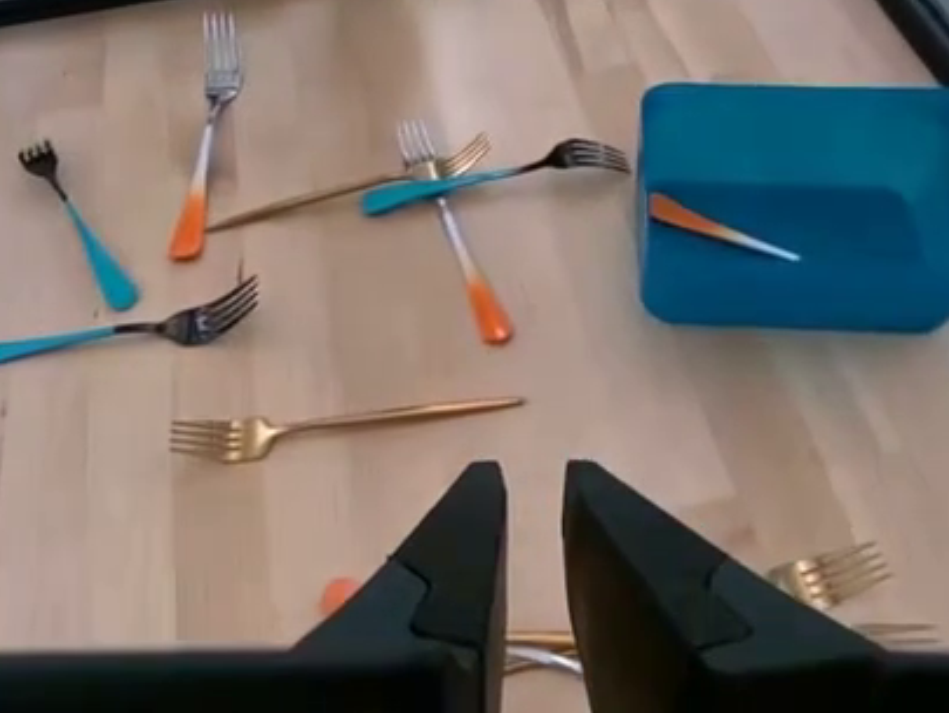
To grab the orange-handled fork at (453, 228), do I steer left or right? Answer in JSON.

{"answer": "left"}

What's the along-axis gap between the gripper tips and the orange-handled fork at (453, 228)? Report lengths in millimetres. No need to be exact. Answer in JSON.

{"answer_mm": 383}

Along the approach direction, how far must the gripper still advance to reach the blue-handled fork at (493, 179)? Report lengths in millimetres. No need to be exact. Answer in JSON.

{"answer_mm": 409}

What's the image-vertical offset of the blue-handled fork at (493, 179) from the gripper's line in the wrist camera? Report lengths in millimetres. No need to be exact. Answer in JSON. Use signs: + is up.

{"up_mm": 7}

